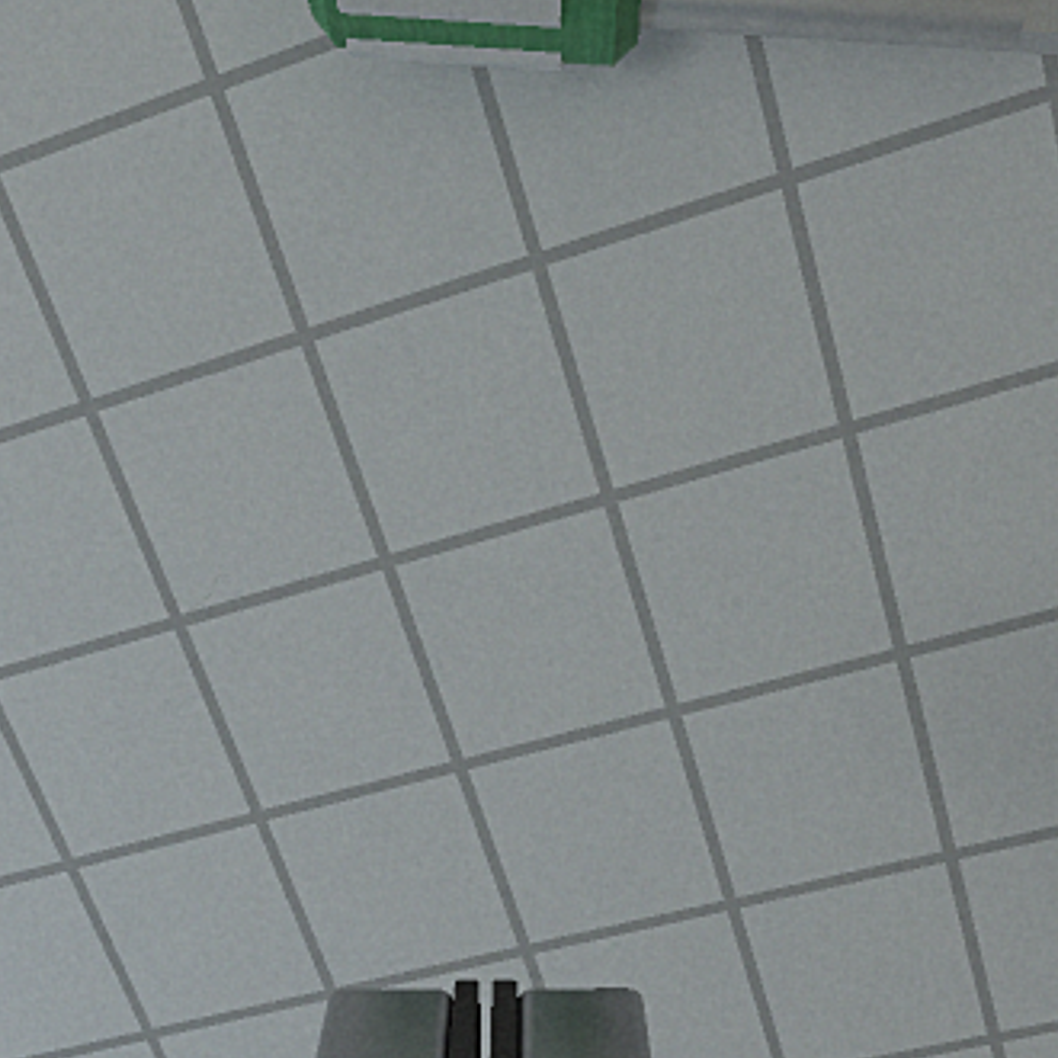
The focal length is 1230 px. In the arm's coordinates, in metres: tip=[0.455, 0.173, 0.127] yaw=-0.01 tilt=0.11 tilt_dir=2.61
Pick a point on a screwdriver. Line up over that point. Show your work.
Screwdriver: at (617, 17)
Where the gripper would land: (560, 636)
Error right in the picture ≈ 0.008 m
Error up in the picture ≈ 0.090 m
Picture right, in the arm's axes = (cos(yaw), sin(yaw)) = (cos(-0.01), sin(-0.01)) = (1.000, -0.010)
Picture up, in the arm's axes = (-sin(yaw), cos(yaw)) = (0.010, 1.000)
Move = error right × picture right + error up × picture up = 0.008 × (1.000, -0.010) + 0.090 × (0.010, 1.000) = (0.009, 0.090) m
Target = tip + move = (0.455, 0.173) + (0.009, 0.090) = (0.464, 0.263) m
Distance to move = √(0.009² + 0.090²) = 0.090 m
Already lined up (within 0.02 m)? 0.090 ≥ 0.02, so no
